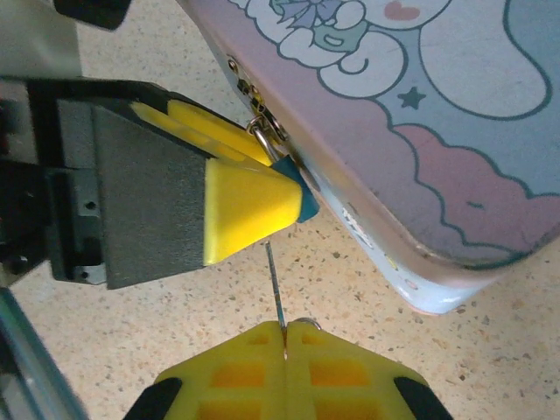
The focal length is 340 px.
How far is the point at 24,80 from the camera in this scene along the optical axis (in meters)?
0.093

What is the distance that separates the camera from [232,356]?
72 mm

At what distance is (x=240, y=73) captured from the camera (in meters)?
0.113

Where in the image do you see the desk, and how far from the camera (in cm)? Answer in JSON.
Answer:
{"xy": [131, 332], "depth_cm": 24.4}

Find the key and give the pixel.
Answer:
[275,284]

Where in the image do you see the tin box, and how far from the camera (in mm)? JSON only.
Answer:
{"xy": [420, 114], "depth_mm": 74}

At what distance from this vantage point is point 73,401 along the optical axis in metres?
0.258

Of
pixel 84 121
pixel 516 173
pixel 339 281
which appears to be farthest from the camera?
pixel 339 281

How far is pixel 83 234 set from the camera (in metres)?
0.117

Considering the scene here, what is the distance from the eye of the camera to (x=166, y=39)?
308 mm

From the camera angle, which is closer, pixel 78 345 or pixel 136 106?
pixel 136 106

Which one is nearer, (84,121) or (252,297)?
(84,121)

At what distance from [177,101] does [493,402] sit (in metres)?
0.180

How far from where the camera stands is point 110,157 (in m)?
0.096

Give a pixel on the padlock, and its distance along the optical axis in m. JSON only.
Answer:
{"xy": [306, 199], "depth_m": 0.127}

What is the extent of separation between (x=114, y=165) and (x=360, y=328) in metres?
0.131

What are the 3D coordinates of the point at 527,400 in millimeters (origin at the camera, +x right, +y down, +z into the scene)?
(94, 72, 130)

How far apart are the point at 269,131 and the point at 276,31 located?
0.037 metres

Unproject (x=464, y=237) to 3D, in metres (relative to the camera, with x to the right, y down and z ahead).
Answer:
(0.033, 0.004, 0.061)

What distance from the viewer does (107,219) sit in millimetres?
103

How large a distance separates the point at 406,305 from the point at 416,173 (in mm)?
108
